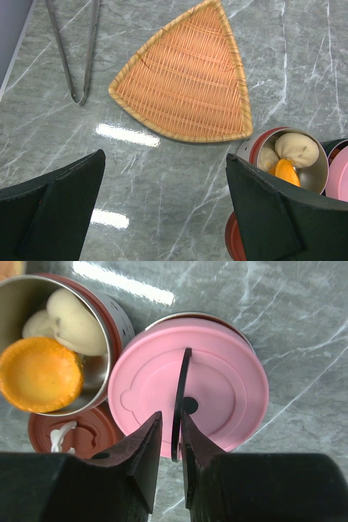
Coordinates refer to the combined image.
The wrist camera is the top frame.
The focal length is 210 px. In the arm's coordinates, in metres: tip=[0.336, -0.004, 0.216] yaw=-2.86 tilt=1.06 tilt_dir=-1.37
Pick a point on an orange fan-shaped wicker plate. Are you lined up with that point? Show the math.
Orange fan-shaped wicker plate: pixel (187, 81)
Spot straight below the gripper: (152, 164)
Error right in the picture ≈ 0.055 m
Error up in the picture ≈ 0.139 m
Picture right, in the arm's axes = (cos(yaw), sin(yaw)) = (cos(-2.86), sin(-2.86)) = (-0.961, -0.278)
Picture up, in the arm's axes = (-sin(yaw), cos(yaw)) = (0.278, -0.961)
Move = error right * picture right + error up * picture up = 0.055 * (-0.961, -0.278) + 0.139 * (0.278, -0.961) = (-0.014, -0.149) m
New position = tip + move = (0.336, -0.004) + (-0.014, -0.149) = (0.322, -0.153) m
Distance to move = sqrt((-0.014)^2 + (-0.149)^2) = 0.150 m
Lined up (within 0.02 m)? 0.150 >= 0.02, so no
